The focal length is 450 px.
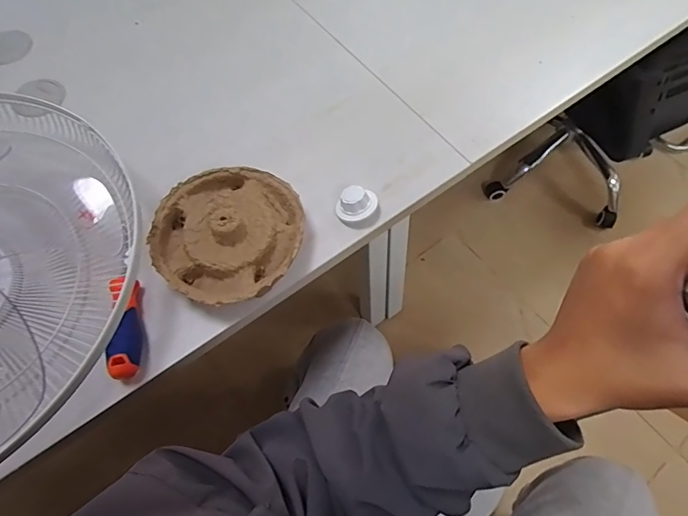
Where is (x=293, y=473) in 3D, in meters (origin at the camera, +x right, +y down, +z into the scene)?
(-0.038, 0.162, 0.338)

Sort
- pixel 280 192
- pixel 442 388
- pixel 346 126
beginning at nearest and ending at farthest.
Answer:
pixel 442 388
pixel 280 192
pixel 346 126

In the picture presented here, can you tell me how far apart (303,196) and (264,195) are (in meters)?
0.061

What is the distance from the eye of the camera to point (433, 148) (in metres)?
0.593

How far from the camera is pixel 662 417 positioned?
1.194m

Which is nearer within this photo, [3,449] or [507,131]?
[3,449]

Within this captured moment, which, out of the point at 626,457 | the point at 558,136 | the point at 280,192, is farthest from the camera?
the point at 558,136

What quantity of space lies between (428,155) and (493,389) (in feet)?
1.216

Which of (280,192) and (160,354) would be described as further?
(280,192)

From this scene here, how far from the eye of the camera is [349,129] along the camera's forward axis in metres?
0.589

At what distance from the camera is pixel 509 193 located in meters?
1.443

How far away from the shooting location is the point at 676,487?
108.7 centimetres

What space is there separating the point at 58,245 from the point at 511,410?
0.495 m

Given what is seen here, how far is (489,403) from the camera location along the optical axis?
288mm

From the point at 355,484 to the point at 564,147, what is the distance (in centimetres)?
140.1

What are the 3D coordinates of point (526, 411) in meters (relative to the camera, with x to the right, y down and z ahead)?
(0.112, 0.094, 0.275)

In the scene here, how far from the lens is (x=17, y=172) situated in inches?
21.89

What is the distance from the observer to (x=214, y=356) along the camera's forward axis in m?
1.099

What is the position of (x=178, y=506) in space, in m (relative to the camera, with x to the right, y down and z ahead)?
(-0.110, 0.166, 0.301)

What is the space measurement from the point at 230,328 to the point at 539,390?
32.2 centimetres

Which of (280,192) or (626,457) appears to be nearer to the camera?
(280,192)

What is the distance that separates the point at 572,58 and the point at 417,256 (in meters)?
0.742

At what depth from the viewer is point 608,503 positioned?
58.3 centimetres
